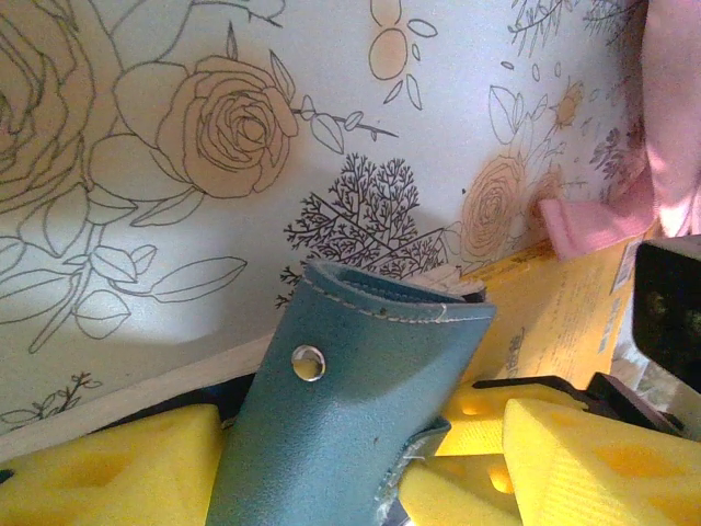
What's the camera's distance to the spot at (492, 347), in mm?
170 mm.
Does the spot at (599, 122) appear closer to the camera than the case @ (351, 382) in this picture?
No.
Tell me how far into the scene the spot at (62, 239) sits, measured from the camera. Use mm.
69 mm.
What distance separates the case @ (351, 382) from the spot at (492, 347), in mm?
102 mm.
